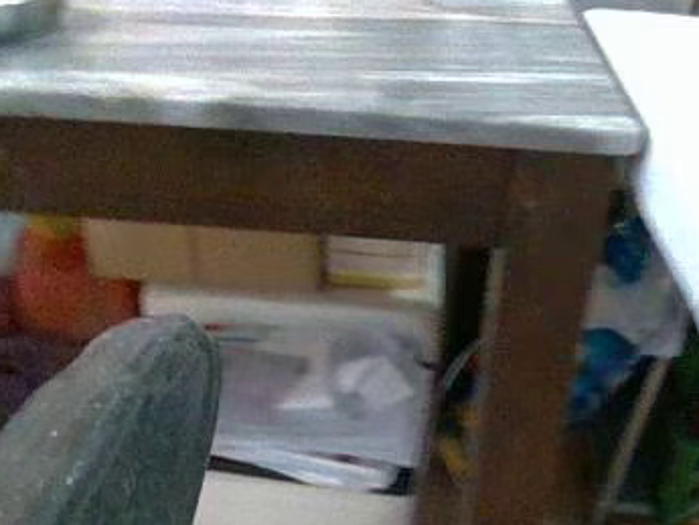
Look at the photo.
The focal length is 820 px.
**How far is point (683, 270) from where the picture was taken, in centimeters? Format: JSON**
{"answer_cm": 38.7}

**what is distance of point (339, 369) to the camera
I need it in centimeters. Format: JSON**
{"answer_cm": 98.9}

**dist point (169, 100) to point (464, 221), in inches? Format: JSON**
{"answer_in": 7.5}

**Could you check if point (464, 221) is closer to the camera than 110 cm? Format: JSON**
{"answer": true}

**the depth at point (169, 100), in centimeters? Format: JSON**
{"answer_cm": 47.2}

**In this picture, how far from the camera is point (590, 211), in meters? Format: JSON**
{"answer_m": 0.495}

